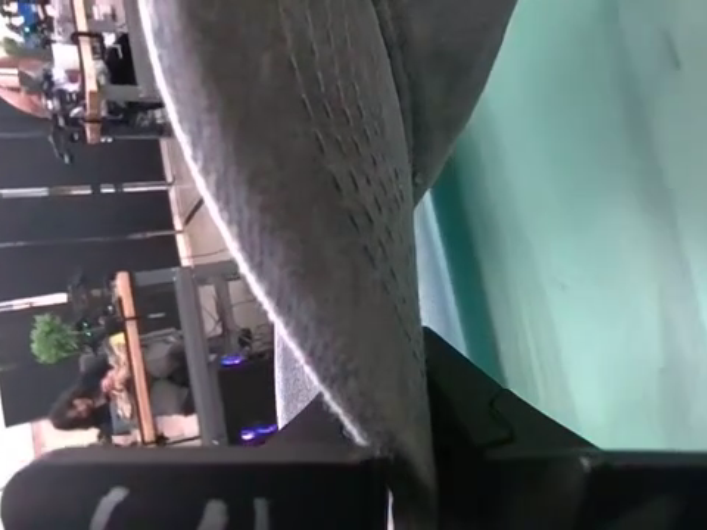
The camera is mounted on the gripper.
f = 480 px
In three-dimensional space, how far apart are the spot at (x=617, y=239) and the spot at (x=413, y=474)? Use metres. Leave out the unit.
=> 0.139
Give me the range from the camera to the spot at (x=22, y=30). Use metres. Leave out the unit.
=> 3.312
what depth is the spot at (x=248, y=145) at
Use metres. Leave out the unit.
=> 0.064
Say the depth of the spot at (x=448, y=134). Use metres. Leave out the unit.
=> 0.125
